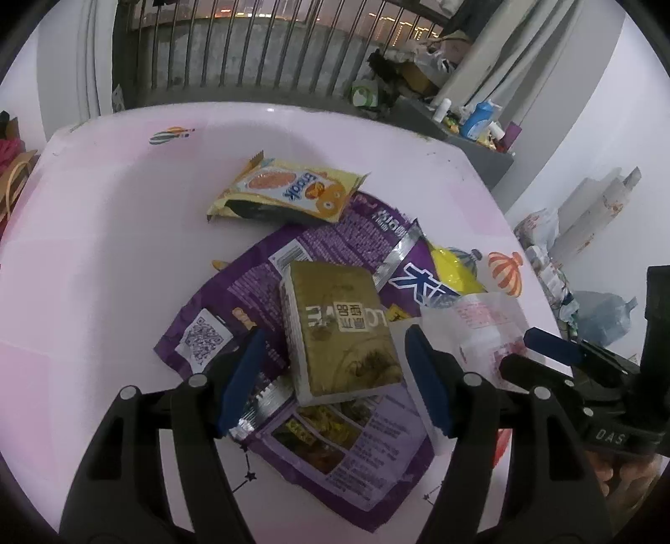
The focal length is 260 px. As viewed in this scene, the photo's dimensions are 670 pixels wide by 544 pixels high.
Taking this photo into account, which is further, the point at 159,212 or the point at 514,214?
the point at 514,214

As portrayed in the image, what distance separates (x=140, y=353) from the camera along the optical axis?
0.348ft

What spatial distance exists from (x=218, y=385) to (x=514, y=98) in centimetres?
164.0

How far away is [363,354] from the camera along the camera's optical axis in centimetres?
10.3

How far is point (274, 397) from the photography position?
10.4 centimetres

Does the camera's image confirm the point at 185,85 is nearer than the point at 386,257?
No

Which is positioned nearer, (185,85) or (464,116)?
(464,116)

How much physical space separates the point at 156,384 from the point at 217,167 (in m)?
0.186

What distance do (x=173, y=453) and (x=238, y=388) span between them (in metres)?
0.072

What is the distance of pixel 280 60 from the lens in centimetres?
141.8

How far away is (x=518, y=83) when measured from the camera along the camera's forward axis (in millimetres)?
847

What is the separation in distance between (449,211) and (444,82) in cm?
114.7

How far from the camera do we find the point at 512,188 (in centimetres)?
107.5

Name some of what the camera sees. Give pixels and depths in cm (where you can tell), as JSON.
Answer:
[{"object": "large translucent water jug", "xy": [603, 314]}, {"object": "purple wrapper", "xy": [335, 247], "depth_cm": 17.6}, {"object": "gold box", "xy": [339, 331], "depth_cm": 10.8}]

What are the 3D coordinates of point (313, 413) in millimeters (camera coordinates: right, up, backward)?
(-10, -66, -105)

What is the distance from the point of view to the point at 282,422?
98 mm

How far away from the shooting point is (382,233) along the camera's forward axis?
19.3 cm

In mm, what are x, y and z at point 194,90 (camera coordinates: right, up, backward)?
(-1021, 1292, -1343)
